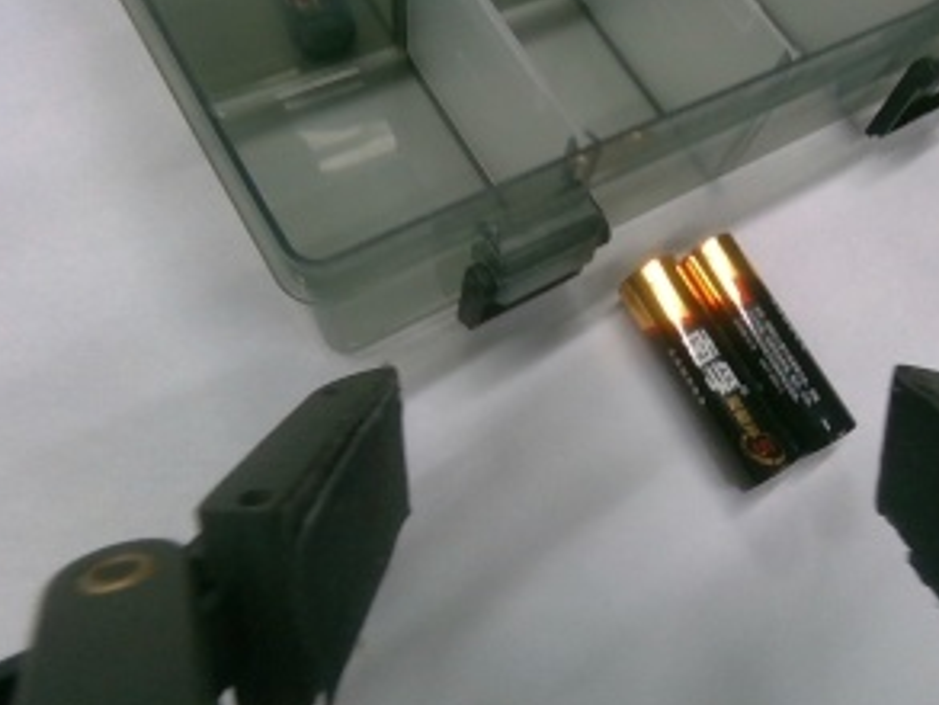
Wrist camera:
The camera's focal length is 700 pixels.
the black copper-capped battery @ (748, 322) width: 1.2cm
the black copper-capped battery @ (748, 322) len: 4.8cm
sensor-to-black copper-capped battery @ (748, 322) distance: 14.6cm
